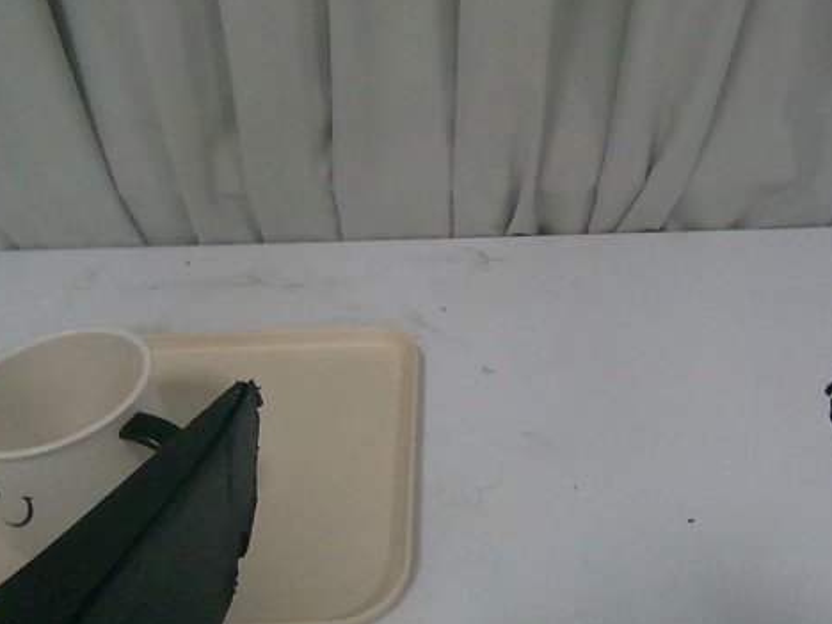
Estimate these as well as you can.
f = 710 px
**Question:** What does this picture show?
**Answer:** It shows a white cup on a beige tray on a white surface, with a dark gripper finger in front and a pale curtain behind.

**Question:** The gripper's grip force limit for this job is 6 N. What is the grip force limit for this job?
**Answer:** 6 N

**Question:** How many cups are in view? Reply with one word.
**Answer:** One

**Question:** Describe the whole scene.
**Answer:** A white surface with a few dark specks and smudges stands in front of a pale grey curtain. On the left, a beige tray holds a white cup with a dark handle and a small black curved mark. A dark gripper finger reaches in from the lower left, and a bit of something dark shows at the right edge.

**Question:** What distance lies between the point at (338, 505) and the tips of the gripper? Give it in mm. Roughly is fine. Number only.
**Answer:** 332

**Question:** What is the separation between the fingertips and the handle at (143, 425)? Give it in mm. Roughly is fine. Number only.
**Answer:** 298

